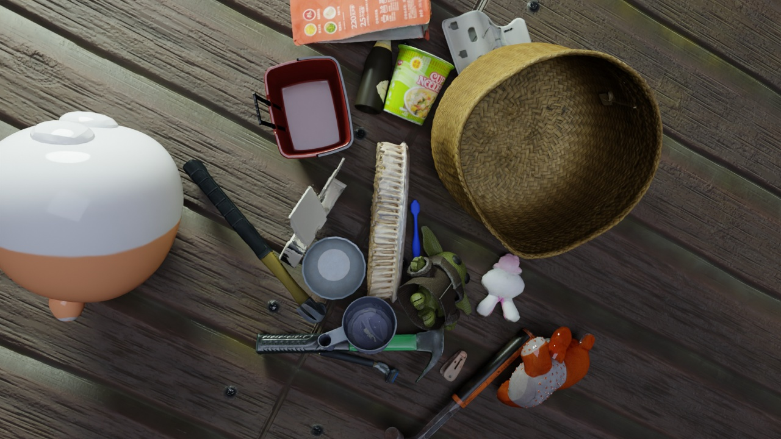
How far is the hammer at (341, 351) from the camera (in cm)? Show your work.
Opposite edges: (255, 350), (444, 346)
Physical span across the view ≈ 32.3 cm
Apparent span = sqrt((444 - 255)^2 + (350 - 346)^2) = 189 px
Focal length ≈ 560 px
Depth = focal length * physical span / apparent span = 560 * 32.3 / 189 = 95.7 cm
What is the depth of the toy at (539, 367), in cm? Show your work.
Opposite edges: (496, 393), (594, 337)
Physical span across the view ≈ 19.5 cm
Apparent span = sqrt((594 - 496)^2 + (393 - 337)^2) = 113 px
Depth = focal length * physical span / apparent span = 560 * 19.5 / 113 = 96.6 cm
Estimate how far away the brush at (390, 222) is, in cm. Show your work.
Opposite edges: (393, 143), (383, 298)
Physical span across the view ≈ 25.8 cm
Apparent span = sqrt((393 - 383)^2 + (298 - 143)^2) = 155 px
Depth = focal length * physical span / apparent span = 560 * 25.8 / 155 = 93.2 cm
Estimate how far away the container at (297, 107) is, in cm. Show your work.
Opposite edges: (303, 57), (303, 158)
Physical span across the view ≈ 15.2 cm
Apparent span = 158 - 57 = 101 px
Depth = focal length * physical span / apparent span = 560 * 15.2 / 101 = 84.3 cm
